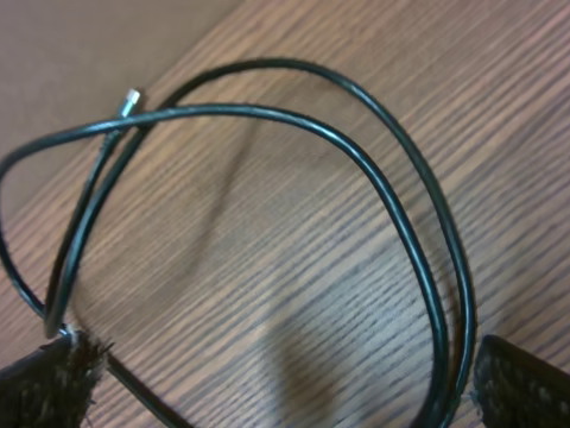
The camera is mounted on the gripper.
Measured from the camera, the farther of the spot at (515, 192) and the spot at (128, 357) is the spot at (128, 357).
The camera sees the spot at (381, 68) at a depth of 18.8 cm.
The spot at (144, 108) sits 24.7 cm from the camera.
In camera coordinates, the spot at (127, 344) has a depth of 20.1 cm.
